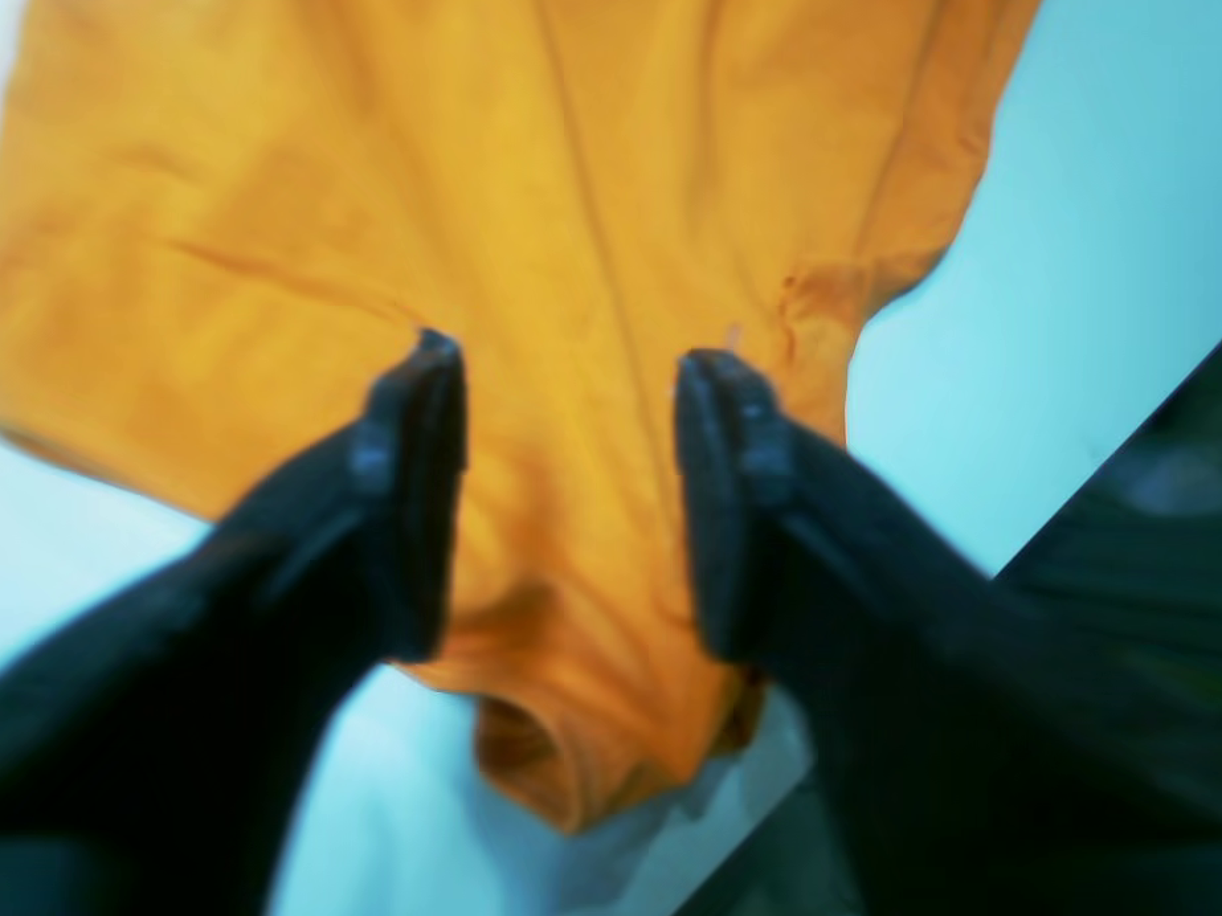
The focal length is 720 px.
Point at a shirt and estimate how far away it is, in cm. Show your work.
Location: (511, 166)
Opposite edges: (15, 66), (845, 414)
Span in pixels = sqrt((845 - 15)^2 + (414 - 66)^2) = 900 px
Physical span: about 31.7 cm
Distance from the camera = focal length * physical span / span in pixels = 720 * 31.7 / 900 = 25.4 cm
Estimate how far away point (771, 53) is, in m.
0.274
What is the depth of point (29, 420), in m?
0.238
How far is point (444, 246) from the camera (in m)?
0.256
